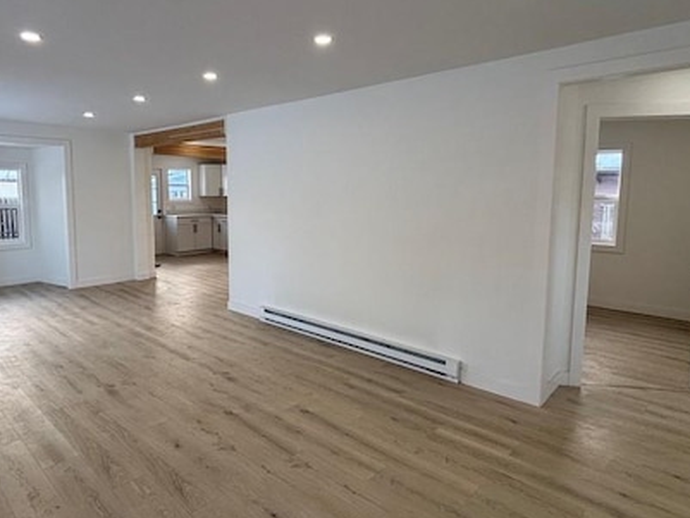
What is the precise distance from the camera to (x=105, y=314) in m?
5.20

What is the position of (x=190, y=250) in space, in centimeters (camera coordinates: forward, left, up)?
(996, 371, 23)

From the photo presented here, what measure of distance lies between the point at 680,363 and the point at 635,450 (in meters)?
1.91

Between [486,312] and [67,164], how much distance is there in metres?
6.21

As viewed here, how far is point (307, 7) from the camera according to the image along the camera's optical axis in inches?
86.3

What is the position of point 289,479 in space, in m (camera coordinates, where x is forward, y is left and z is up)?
(2.35, 0.31, -1.15)

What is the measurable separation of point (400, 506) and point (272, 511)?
0.61m

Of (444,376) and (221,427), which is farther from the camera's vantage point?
(444,376)

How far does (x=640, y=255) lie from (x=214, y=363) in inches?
210

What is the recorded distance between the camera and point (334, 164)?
4.27 m

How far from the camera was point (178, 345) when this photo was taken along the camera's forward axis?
4227 millimetres

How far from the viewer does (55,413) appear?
2.83 metres

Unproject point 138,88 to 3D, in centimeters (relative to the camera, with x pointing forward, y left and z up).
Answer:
(381, 194, 160)

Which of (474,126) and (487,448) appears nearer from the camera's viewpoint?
(487,448)

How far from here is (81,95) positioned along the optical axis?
404 cm

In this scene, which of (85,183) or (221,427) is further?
(85,183)

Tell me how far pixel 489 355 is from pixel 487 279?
0.57 metres

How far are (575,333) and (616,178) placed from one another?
3260mm

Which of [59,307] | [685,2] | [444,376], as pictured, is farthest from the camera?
[59,307]

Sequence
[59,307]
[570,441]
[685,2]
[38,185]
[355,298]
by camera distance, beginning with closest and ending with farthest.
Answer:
[685,2] < [570,441] < [355,298] < [59,307] < [38,185]

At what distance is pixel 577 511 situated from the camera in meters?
2.27

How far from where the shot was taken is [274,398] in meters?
3.22

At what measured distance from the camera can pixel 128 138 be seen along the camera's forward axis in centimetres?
684
